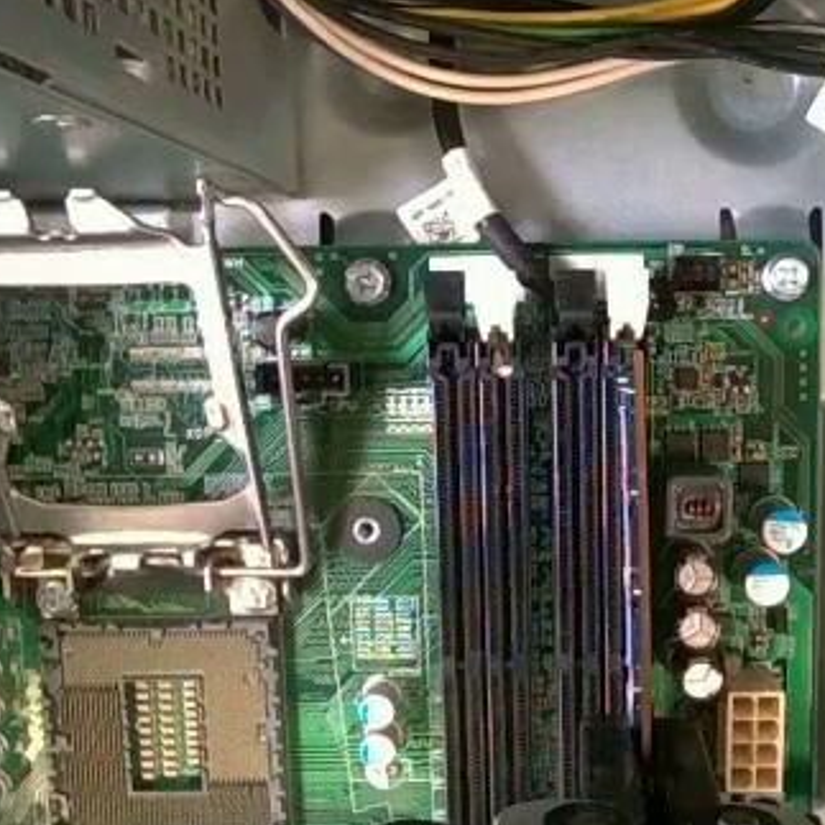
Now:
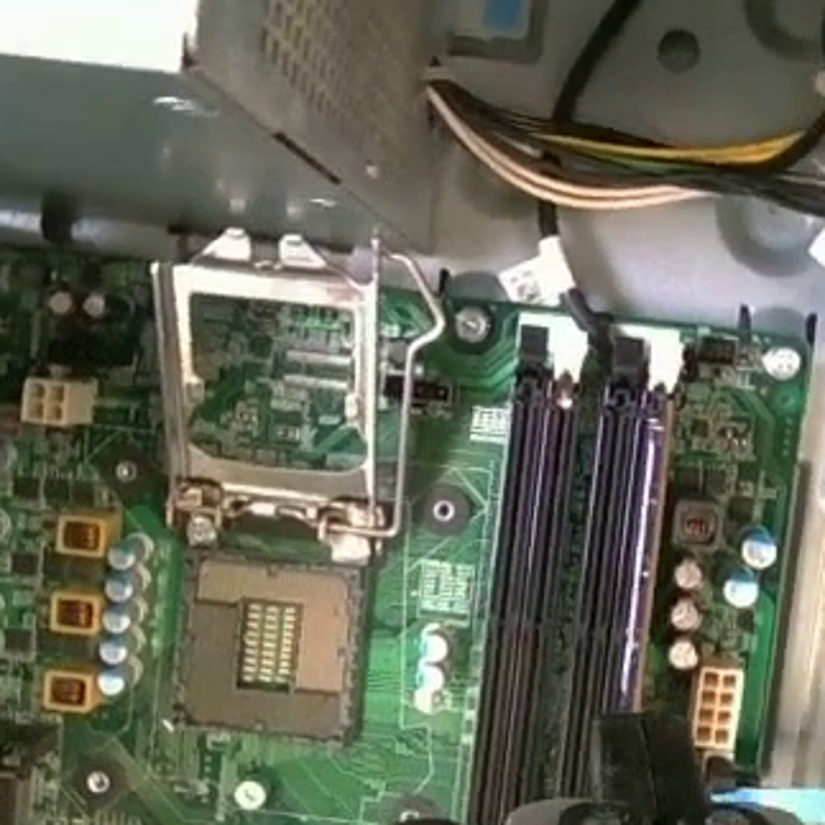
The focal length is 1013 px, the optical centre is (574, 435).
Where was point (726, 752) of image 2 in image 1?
[775, 793]
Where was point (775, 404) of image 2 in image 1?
[781, 334]
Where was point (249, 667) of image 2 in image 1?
[147, 763]
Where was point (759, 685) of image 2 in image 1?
[804, 696]
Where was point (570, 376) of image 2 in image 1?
[503, 334]
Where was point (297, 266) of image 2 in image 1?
[98, 233]
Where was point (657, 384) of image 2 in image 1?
[621, 328]
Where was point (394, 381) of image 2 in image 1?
[269, 371]
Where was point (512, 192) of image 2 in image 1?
[397, 97]
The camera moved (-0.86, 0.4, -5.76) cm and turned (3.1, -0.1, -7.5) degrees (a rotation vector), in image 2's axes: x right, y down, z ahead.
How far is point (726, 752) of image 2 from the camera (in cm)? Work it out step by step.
Same point in image 1: (775, 793)
Lens distortion: small
With the camera's turn undone = (775, 793) rotated by (-3.1, 0.1, 7.5) degrees = (728, 880)
Shift in y = 880 - 752 = 128 px
Pixels from centre = 880 - 435 = 445 px
Depth = (focal length * move down - pixels from centre * move ahead) / shift = (1013 * 0.4 - 445 * (-5.76)) / 128 = (405.2 - (-2563.2)) / 128 = 2968.4 / 128 = 23.2 cm
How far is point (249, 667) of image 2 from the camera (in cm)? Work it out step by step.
Same point in image 1: (147, 763)
Lens distortion: small
With the camera's turn undone = (147, 763) rotated by (-3.1, 0.1, 7.5) degrees = (98, 764)
Shift in x = 98 - 249 = -151 px
Pixels from centre = 98 - 574 = -476 px
Depth = (focal length * move right - pixels from centre * move ahead) / shift = (1013 * (-0.86) - (-476) * (-5.76)) / (-151) = (-871.18 - 2741.76) / (-151) = -3612.94 / (-151) = 23.9 cm
